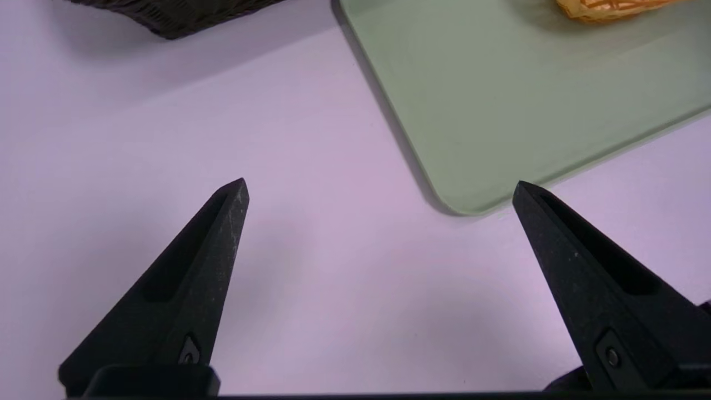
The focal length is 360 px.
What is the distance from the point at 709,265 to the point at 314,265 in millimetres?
334

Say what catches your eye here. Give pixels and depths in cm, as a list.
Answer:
- green tray [527,100]: 33.0 cm

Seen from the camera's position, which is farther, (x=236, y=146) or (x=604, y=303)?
(x=236, y=146)

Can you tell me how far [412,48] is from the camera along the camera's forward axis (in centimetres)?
34.2

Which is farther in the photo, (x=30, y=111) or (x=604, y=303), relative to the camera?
(x=30, y=111)

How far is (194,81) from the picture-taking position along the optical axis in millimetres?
335

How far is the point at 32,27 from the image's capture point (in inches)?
13.59

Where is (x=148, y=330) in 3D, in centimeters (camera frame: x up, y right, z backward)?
(-2.4, -3.9, -6.7)

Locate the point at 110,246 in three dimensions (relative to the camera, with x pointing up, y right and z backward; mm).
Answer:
(-37, -208, -302)

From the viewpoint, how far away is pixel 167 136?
1.059 feet

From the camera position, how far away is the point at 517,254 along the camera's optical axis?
11.91 inches

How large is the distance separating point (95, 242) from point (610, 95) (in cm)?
48.0

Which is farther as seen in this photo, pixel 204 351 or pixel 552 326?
pixel 552 326

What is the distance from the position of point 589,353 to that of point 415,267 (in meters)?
0.21

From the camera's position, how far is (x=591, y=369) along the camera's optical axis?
86 mm

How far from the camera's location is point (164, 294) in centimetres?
7.6

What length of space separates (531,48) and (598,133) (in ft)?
0.33

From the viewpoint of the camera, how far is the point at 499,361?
0.935ft
